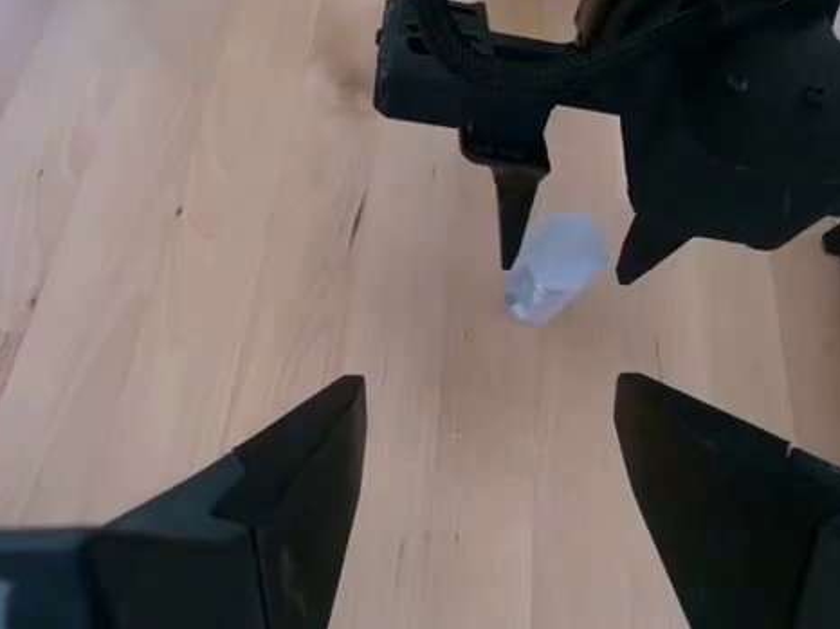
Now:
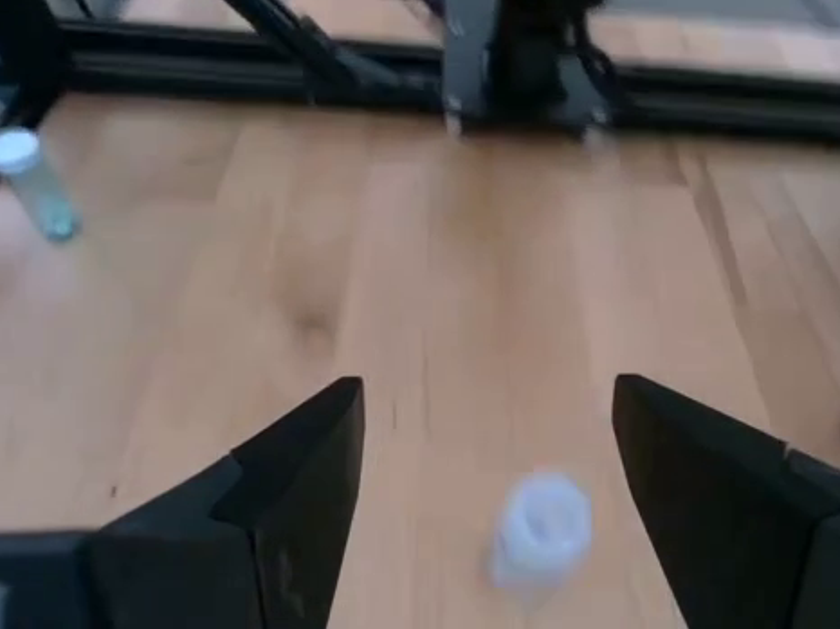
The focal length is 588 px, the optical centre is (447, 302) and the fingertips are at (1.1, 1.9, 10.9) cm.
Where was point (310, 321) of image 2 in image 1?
[355, 82]
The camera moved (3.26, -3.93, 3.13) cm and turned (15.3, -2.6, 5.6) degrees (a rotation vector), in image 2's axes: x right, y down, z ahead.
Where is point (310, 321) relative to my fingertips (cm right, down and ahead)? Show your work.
Same point in image 1: (355, 82)
Lens distortion: small
Without the rotation = (355, 82) rotated by (-15.3, 2.6, -5.6) degrees = (375, 257)
Shift in x = 375 − 310 = 65 px
Pixels from centre = 375 − 447 = -72 px
Depth = (focal length × move right − pixels from centre × move ahead) / shift = (588 × 3.26 − (-72) × 3.13) / 65 = (1916.88 − (-225.36)) / 65 = 2142.24 / 65 = 33.0 cm
Right of the camera = (x − centre x) × depth / focal length = (310 − 447) × 33.0 / 588 = -7.7 cm
Down from the camera = (y − centre y) × depth / focal length = (321 − 302) × 33.0 / 588 = 1.1 cm
Offset = (right, down, depth) − fingertips = (-7.7, 1.1, 33.0) − (1.1, 1.9, 10.9) = (-8.8, -0.8, 22.1) cm
Would the fingertips close on that exact spot? no
